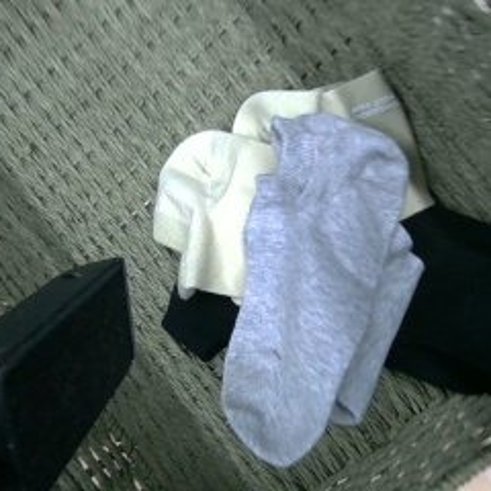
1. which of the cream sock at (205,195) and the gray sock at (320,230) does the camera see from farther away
cream sock
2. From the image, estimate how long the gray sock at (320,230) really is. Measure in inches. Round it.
6
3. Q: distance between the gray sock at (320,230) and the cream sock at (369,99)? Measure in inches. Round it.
3
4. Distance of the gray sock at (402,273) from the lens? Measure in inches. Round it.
8
